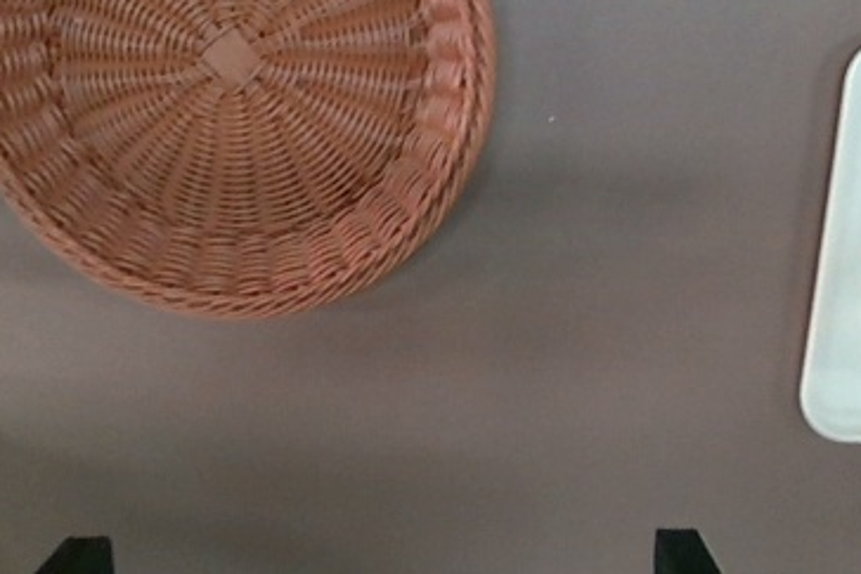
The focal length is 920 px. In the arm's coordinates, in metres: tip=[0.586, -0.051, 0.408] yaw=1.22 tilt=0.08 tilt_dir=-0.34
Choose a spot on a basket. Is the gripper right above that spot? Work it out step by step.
Basket: pixel (221, 15)
Going straight down, the gripper lands at: (421, 141)
Offset right in the picture ≈ -0.114 m
Offset up in the picture ≈ 0.073 m
Picture right, in the arm's axes = (cos(yaw), sin(yaw)) = (cos(1.22), sin(1.22)) = (0.344, 0.939)
Picture up, in the arm's axes = (-sin(yaw), cos(yaw)) = (-0.939, 0.344)
Move = offset right * picture right + offset up * picture up = -0.114 * (0.344, 0.939) + 0.073 * (-0.939, 0.344) = (-0.108, -0.082) m
Target = tip + move = (0.586, -0.051) + (-0.108, -0.082) = (0.478, -0.133) m
Length of the move = sqrt((-0.108)^2 + (-0.082)^2) = 0.136 m
Lined up (within 0.02 m)? 0.136 >= 0.02, so no
